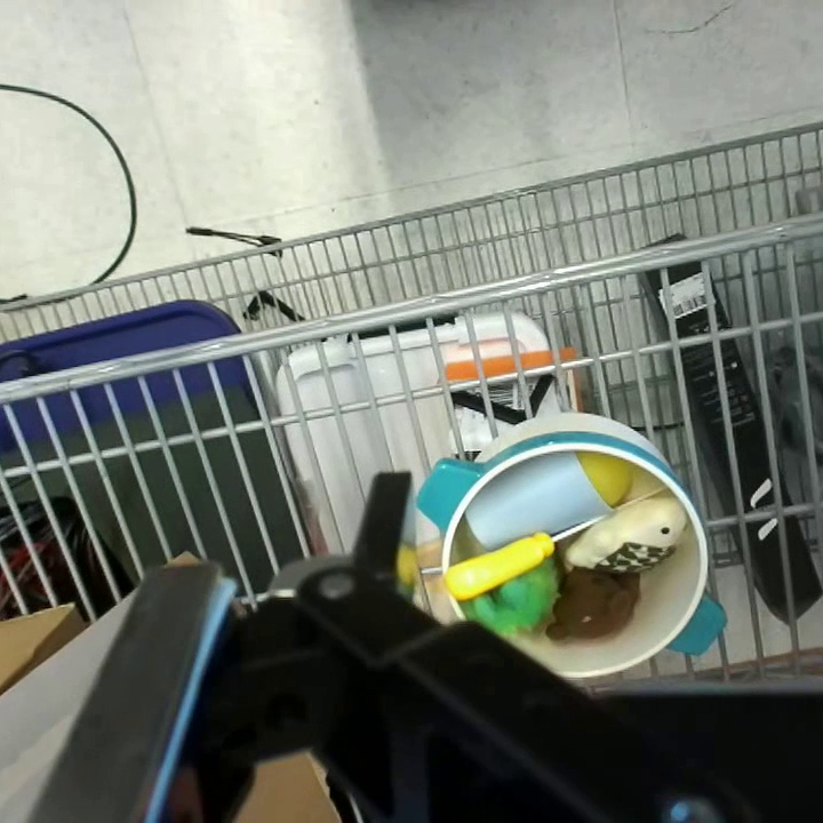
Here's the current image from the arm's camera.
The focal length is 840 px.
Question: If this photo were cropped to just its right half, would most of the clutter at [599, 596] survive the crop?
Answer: Yes

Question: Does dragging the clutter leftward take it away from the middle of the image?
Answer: No

